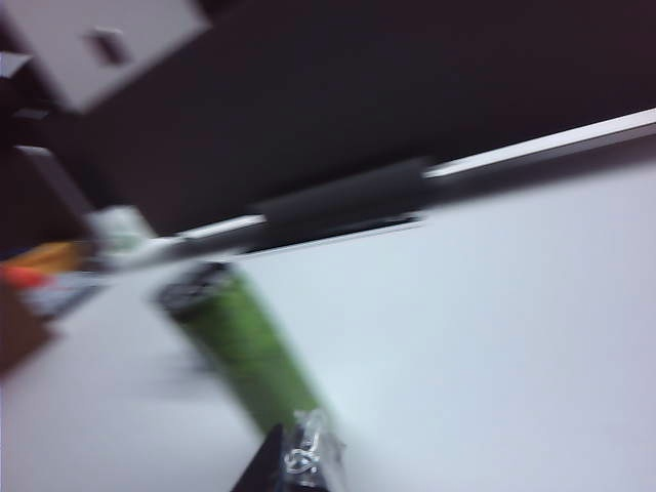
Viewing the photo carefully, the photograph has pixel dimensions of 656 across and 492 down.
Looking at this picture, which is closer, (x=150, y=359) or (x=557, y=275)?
(x=557, y=275)

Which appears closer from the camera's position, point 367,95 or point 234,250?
point 367,95

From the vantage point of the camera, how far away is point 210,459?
0.378 m

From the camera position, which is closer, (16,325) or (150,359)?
(150,359)

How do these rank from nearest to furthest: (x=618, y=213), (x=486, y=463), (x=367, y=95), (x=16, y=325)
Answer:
(x=486, y=463) < (x=618, y=213) < (x=367, y=95) < (x=16, y=325)

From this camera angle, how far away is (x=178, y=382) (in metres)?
0.505

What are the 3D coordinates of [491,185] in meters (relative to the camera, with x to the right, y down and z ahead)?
(0.199, -0.075, 0.590)

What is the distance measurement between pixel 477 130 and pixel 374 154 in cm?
15.7

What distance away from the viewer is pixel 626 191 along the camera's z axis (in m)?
0.445

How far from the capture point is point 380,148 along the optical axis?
70.3 cm

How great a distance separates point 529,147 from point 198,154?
0.579 meters

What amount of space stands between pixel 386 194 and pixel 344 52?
0.208 m

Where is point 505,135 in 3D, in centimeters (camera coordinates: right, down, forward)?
(22.5, -14.2, 61.2)

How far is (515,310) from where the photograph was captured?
36.8cm

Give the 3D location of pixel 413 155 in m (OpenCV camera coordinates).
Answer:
(0.117, -0.131, 0.685)

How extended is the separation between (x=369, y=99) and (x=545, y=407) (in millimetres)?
497

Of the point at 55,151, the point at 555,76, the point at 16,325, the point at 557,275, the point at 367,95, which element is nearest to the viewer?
the point at 557,275

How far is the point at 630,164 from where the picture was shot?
48.5cm

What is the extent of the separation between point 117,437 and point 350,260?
1.024ft

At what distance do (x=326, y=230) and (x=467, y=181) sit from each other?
0.214m

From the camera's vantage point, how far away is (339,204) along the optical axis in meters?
0.757

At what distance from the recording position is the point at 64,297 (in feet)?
3.382

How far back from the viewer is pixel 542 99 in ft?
1.869
